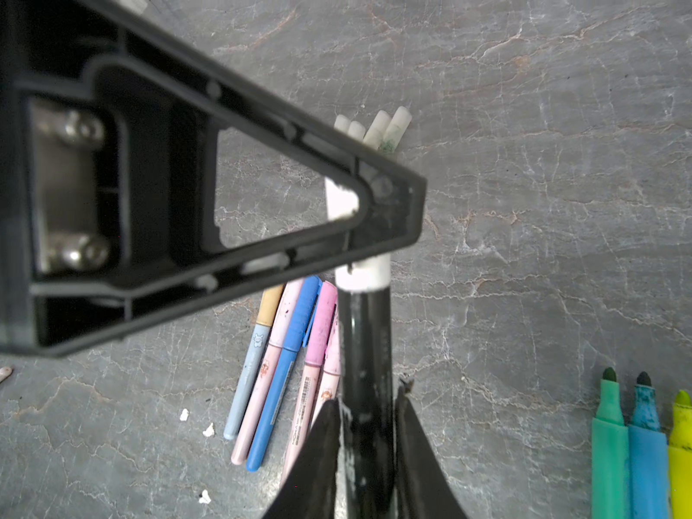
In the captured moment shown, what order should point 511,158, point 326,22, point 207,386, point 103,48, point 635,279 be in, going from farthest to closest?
point 326,22 → point 207,386 → point 511,158 → point 635,279 → point 103,48

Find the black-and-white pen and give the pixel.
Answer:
[365, 342]

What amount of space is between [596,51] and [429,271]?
0.21 metres

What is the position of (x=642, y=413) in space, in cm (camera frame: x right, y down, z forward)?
(15.3, 7.4, 14.4)

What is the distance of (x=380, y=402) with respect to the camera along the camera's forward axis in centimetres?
8.0

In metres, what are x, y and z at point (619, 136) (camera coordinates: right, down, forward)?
(0.193, -0.081, 0.192)

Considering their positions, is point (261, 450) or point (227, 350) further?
point (227, 350)

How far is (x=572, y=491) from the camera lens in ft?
0.51

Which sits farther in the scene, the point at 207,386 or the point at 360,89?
the point at 360,89

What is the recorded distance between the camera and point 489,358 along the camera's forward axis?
0.18 m

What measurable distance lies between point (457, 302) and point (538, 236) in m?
0.07

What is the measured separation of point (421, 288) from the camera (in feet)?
0.70

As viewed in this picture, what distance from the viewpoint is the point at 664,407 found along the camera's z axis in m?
0.15

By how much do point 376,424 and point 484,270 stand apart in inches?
6.08

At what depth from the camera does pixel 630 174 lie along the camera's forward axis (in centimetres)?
18.3

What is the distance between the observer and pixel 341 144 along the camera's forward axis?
6.1 cm

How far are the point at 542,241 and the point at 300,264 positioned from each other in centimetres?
19.2

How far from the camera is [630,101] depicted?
19.5 centimetres
